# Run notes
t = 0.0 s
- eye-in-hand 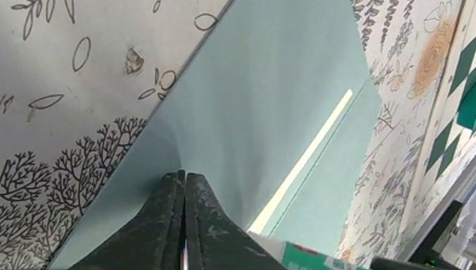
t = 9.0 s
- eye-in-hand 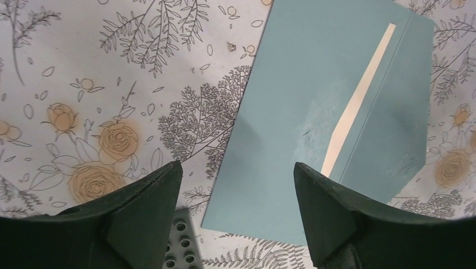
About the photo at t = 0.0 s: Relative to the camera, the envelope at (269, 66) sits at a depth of 168 mm.
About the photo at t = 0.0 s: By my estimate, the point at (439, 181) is 481 mm from the camera.
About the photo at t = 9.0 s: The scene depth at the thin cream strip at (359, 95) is 200 mm.
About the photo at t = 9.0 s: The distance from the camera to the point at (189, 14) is 162 mm.
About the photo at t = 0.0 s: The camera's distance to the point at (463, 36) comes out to 334 mm.
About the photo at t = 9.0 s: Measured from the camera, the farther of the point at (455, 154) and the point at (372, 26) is the point at (455, 154).
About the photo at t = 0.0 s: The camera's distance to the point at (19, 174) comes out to 107 mm.
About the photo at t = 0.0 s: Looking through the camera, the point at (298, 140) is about 210 mm away.
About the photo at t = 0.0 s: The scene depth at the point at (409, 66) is 280 mm.
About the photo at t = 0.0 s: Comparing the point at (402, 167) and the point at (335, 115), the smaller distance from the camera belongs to the point at (335, 115).
